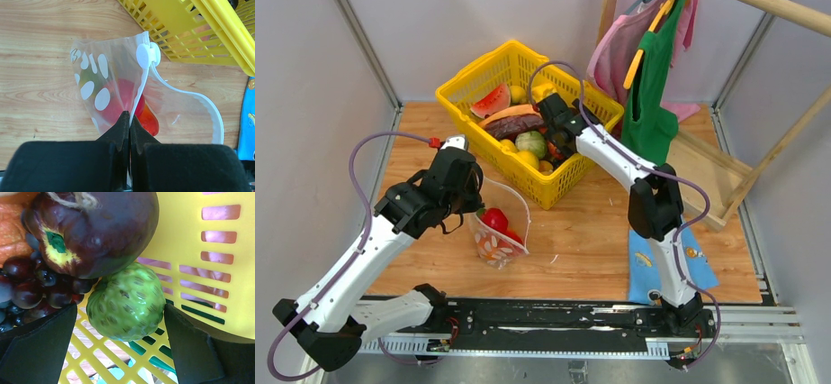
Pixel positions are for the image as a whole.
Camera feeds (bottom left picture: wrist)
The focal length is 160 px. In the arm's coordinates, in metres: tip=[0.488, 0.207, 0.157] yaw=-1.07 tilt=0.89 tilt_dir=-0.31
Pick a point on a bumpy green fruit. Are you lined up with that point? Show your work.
Bumpy green fruit: at (126, 302)
Going straight down, the gripper lands at: (119, 307)
Offset right in the image ≈ -0.013 m, ignoring height (the point only appears right of the landing spot because of the viewpoint)
Offset up in the image ≈ 0.017 m
Image right, in the arm's axes = (cos(yaw), sin(yaw)) = (cos(-1.07), sin(-1.07)) = (0.480, -0.877)
Image up, in the arm's axes = (-sin(yaw), cos(yaw)) = (0.877, 0.480)
Move = offset right × image right + offset up × image up = -0.013 × (0.480, -0.877) + 0.017 × (0.877, 0.480) = (0.009, 0.020) m
Goal = tip + move = (0.488, 0.207) + (0.009, 0.020) = (0.497, 0.227) m
Distance to move = √(0.009² + 0.020²) = 0.022 m
Lined up (within 0.02 m)? 0.022 ≥ 0.02, so no
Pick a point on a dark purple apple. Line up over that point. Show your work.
Dark purple apple: at (99, 227)
Going straight down, the gripper lands at: (119, 307)
Offset right in the image ≈ -0.042 m
Offset up in the image ≈ 0.067 m
Image right, in the arm's axes = (cos(yaw), sin(yaw)) = (cos(-1.07), sin(-1.07)) = (0.480, -0.877)
Image up, in the arm's axes = (-sin(yaw), cos(yaw)) = (0.877, 0.480)
Move = offset right × image right + offset up × image up = -0.042 × (0.480, -0.877) + 0.067 × (0.877, 0.480) = (0.039, 0.069) m
Goal = tip + move = (0.488, 0.207) + (0.039, 0.069) = (0.527, 0.276) m
Distance to move = √(0.039² + 0.069²) = 0.079 m
Lined up to begin with (within 0.02 m)? 0.079 ≥ 0.02, so no
